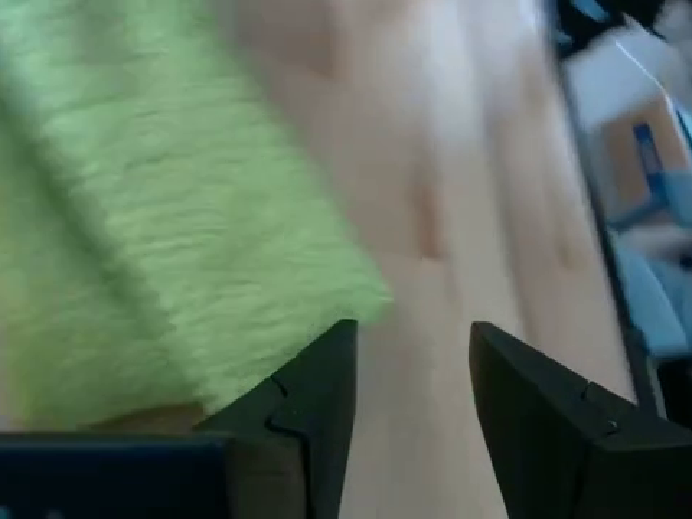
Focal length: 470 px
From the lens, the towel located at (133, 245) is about 4 inches away.
